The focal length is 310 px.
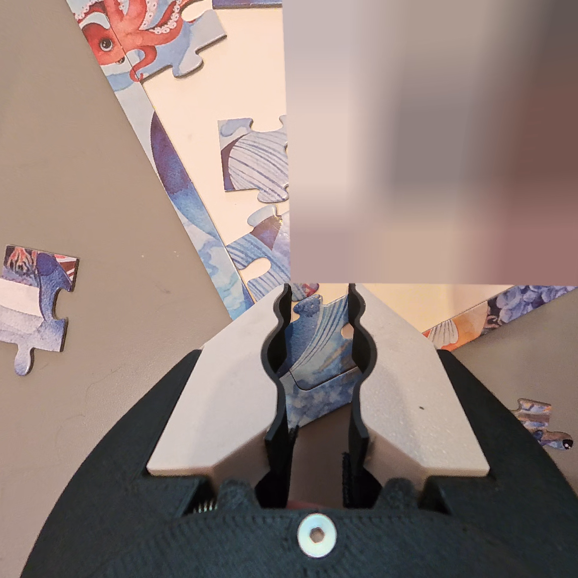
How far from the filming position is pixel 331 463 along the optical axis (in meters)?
0.149

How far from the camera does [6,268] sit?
169mm

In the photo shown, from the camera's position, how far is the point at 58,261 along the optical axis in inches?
6.58

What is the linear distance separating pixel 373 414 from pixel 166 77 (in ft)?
0.598

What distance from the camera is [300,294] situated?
0.157 meters

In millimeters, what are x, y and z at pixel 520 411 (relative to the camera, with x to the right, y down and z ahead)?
(119, 63, 142)

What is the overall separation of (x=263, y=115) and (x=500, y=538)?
0.180 m

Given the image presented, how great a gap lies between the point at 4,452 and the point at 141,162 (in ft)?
0.522

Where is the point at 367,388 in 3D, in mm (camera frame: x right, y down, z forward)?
(21, 26, 76)

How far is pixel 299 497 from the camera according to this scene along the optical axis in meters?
0.149

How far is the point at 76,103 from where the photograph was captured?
17.2 centimetres

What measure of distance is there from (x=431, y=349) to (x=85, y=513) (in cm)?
8.8

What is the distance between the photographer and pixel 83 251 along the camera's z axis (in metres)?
0.168

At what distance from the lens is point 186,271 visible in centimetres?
16.3

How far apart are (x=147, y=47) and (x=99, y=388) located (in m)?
0.167

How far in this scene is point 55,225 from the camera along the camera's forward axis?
0.556ft

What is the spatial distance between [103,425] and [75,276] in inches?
2.95

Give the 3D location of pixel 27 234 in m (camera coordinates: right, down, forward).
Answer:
(-0.126, -0.025, 0.170)
